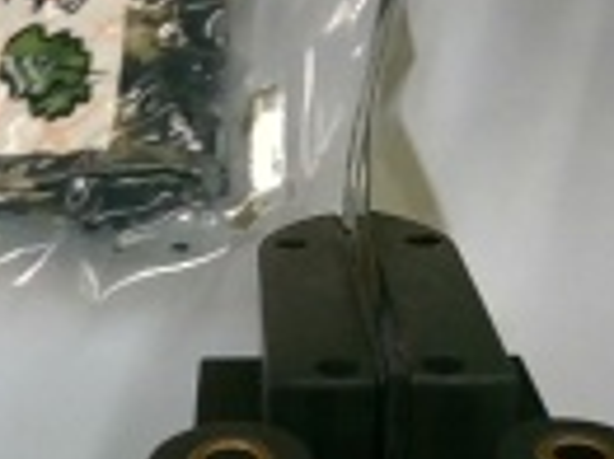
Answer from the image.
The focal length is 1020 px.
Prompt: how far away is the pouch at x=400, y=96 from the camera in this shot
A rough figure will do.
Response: About 31 centimetres from the camera.

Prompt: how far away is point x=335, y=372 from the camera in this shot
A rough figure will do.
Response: About 9 centimetres from the camera.

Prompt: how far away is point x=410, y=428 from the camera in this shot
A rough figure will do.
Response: About 8 centimetres from the camera.

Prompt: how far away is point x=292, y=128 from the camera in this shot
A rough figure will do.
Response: About 29 centimetres from the camera.

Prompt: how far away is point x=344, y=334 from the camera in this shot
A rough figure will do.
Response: About 9 centimetres from the camera.

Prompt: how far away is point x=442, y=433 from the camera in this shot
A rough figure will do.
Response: About 8 centimetres from the camera.

